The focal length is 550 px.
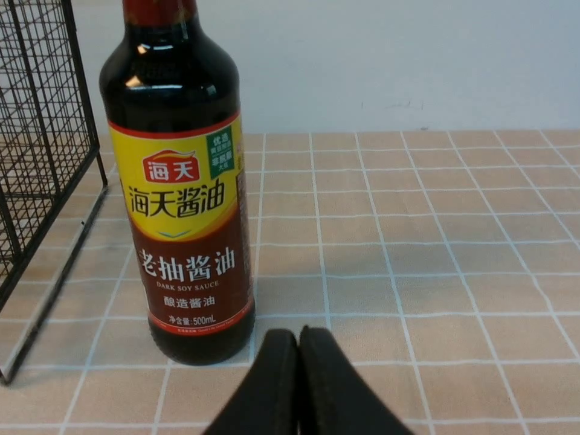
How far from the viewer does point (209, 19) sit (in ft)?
1.790

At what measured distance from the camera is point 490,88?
23.23 inches

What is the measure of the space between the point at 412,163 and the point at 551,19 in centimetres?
19.4

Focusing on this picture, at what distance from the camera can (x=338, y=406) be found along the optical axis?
3.26 inches

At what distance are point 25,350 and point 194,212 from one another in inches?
6.69

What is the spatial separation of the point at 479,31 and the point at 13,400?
1.687 ft

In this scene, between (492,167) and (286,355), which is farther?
(492,167)

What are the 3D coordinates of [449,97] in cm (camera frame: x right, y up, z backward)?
(17.1, 12.9, -59.5)

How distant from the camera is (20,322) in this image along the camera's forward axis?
371 mm

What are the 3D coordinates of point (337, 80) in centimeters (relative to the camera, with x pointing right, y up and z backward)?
(5.0, 14.4, -58.3)

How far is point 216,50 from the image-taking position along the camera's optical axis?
255 millimetres

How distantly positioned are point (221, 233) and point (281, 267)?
0.136 metres

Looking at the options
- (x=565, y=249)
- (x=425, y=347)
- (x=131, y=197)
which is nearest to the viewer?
(x=131, y=197)

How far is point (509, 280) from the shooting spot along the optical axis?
39.8 cm

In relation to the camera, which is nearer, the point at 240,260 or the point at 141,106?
the point at 141,106

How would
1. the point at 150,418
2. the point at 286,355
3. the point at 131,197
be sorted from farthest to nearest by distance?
the point at 150,418
the point at 131,197
the point at 286,355

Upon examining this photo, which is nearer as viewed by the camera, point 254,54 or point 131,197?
point 131,197

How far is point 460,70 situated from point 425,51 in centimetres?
4.3

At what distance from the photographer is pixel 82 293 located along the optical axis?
0.396m

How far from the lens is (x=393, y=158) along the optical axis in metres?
0.561

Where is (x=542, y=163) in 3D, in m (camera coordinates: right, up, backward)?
(0.248, 0.053, -0.546)

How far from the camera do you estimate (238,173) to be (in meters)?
0.281
